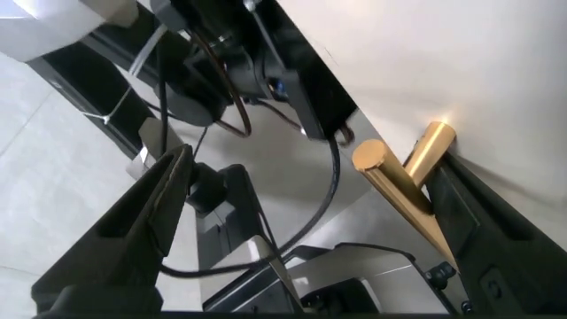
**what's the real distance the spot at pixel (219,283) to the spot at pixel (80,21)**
406 millimeters

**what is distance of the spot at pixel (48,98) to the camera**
546 millimeters

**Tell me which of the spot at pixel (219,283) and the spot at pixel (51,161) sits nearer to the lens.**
the spot at pixel (219,283)

